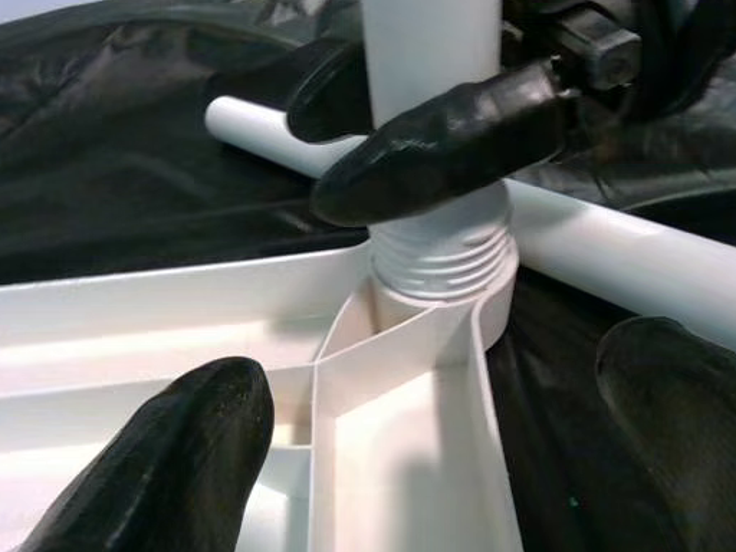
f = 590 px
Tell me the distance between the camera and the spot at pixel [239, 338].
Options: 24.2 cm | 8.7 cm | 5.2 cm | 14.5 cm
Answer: 24.2 cm
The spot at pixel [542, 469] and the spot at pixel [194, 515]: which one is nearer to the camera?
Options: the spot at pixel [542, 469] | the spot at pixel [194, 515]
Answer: the spot at pixel [194, 515]
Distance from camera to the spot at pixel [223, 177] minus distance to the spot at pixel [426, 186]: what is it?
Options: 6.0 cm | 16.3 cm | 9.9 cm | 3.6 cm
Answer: 16.3 cm
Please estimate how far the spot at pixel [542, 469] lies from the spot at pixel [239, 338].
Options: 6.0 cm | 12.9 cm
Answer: 12.9 cm
